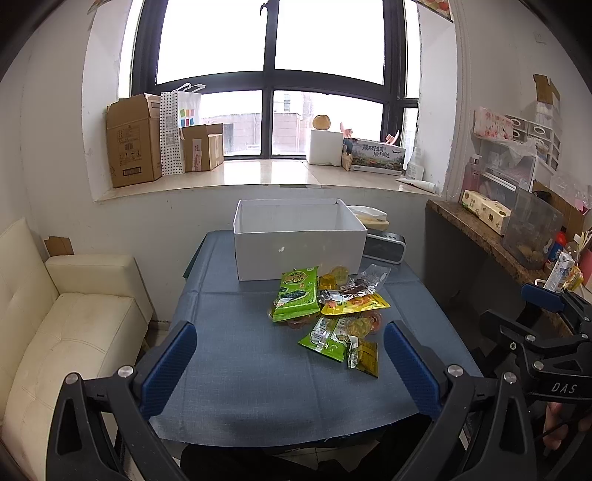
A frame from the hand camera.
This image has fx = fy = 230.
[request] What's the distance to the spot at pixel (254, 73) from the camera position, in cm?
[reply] 89.6
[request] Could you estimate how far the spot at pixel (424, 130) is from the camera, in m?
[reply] 0.815
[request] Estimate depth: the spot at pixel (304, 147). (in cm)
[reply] 118.6
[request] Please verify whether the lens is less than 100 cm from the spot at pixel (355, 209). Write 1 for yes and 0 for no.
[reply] 1
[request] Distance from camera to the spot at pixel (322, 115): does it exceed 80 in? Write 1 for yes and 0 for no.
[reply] 0
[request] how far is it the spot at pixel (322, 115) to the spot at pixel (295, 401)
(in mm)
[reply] 1138
